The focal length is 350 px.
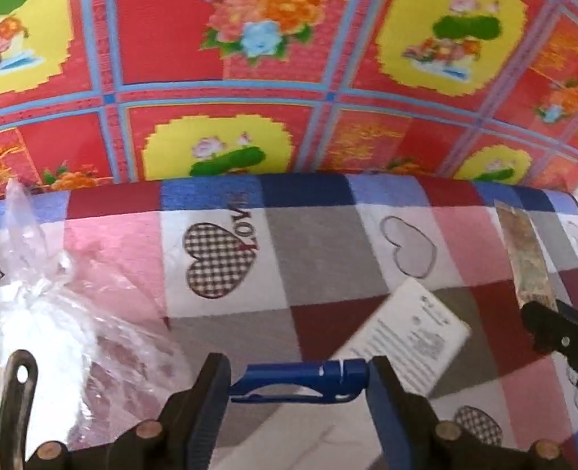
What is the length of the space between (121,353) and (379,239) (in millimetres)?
196

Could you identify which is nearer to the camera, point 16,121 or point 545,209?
point 16,121

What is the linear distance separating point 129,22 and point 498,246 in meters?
0.34

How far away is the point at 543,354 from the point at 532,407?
52 millimetres

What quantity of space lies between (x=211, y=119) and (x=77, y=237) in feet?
0.41

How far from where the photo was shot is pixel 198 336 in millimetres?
194

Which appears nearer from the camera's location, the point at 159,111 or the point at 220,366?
the point at 220,366

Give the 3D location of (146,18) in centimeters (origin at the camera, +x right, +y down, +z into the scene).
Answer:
(-7.7, -12.1, 15.3)

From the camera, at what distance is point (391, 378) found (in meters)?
0.10

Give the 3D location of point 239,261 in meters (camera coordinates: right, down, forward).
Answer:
(-0.033, 0.017, 0.228)

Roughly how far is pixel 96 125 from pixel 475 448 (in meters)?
0.26

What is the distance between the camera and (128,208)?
0.767 feet

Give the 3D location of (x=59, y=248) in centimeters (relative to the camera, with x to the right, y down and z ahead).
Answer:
(-16.1, 0.5, 20.7)

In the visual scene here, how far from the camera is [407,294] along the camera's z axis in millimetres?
191

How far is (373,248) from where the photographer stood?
0.26m

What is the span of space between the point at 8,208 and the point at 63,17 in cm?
14.3

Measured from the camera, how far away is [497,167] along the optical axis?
1.098 feet

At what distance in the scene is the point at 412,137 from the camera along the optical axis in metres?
0.28

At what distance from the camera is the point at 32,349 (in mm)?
151

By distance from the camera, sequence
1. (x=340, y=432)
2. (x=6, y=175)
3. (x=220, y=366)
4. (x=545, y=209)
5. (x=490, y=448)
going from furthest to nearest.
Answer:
(x=545, y=209) → (x=6, y=175) → (x=340, y=432) → (x=220, y=366) → (x=490, y=448)

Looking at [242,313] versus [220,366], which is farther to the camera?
[242,313]

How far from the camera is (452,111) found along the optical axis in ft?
0.85

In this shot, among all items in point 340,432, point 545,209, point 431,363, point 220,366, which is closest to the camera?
point 220,366
